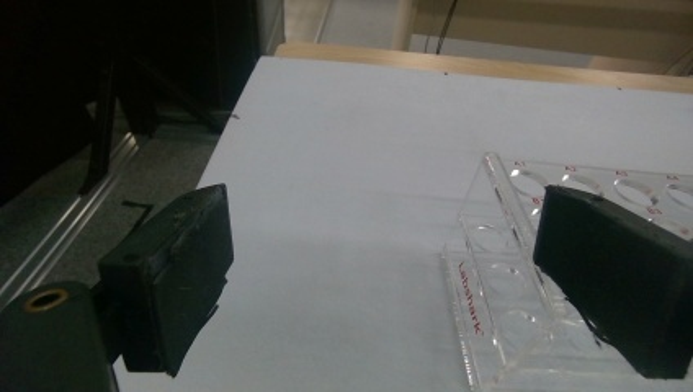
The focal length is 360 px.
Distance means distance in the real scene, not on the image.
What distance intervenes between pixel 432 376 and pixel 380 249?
0.072m

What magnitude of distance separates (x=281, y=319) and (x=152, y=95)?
148.0 cm

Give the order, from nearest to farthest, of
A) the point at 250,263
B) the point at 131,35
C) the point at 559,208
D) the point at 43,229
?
1. the point at 559,208
2. the point at 250,263
3. the point at 43,229
4. the point at 131,35

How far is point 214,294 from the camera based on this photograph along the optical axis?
82 millimetres

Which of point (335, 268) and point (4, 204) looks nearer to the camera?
point (335, 268)

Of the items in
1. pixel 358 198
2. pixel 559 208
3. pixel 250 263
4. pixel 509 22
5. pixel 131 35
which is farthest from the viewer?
pixel 509 22

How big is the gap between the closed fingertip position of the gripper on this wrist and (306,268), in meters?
0.095

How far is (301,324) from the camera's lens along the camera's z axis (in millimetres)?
170

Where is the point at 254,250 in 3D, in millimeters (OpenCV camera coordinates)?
(-52, 31, 198)

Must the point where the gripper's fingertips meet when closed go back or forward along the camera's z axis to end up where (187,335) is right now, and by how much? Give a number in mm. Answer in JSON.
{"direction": "back", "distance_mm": 41}

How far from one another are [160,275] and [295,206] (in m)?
0.163

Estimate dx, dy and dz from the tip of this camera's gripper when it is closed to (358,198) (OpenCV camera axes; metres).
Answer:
(-0.002, 0.000, 0.124)

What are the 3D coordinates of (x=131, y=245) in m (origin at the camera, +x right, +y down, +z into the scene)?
(-0.039, 0.009, 0.064)

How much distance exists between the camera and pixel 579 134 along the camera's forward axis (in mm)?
319

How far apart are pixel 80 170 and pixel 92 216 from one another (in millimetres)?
244

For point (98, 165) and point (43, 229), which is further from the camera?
point (98, 165)

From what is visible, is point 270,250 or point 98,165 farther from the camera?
point 98,165

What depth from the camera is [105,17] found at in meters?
1.088

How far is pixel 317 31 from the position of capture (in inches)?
91.87

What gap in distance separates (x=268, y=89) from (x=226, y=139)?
0.279 feet

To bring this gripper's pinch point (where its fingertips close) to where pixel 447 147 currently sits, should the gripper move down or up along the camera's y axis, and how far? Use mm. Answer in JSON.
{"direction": "up", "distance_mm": 41}

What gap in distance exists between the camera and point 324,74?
36.2 cm

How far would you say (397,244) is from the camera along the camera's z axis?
0.691 ft

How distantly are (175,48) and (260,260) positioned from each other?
1.305m

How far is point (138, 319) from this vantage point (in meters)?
0.061

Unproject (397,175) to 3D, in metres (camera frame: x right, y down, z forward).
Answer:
(0.037, -0.015, 0.256)

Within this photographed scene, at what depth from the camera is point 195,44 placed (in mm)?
1218
